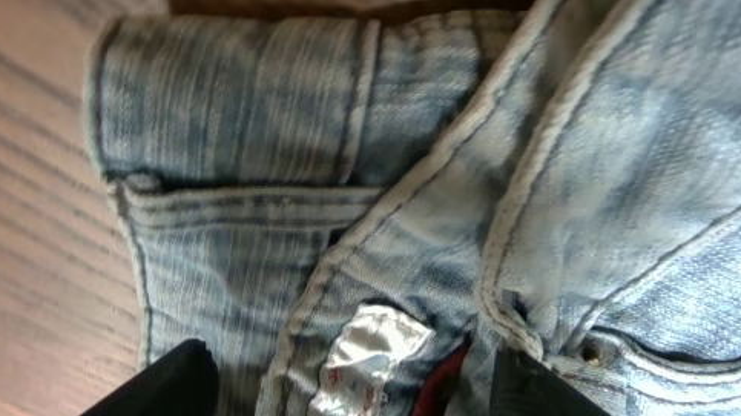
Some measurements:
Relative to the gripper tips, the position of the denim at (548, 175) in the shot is higher.
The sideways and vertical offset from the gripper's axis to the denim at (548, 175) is 3.4 centimeters right and 3.7 centimeters up.
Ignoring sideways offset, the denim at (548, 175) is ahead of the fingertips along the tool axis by 0.8 centimeters.
